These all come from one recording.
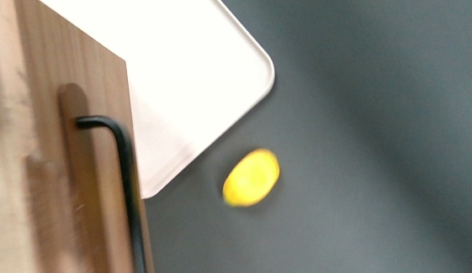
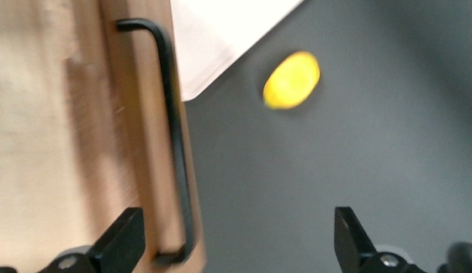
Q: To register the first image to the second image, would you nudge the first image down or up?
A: up
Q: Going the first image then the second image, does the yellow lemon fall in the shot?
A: no
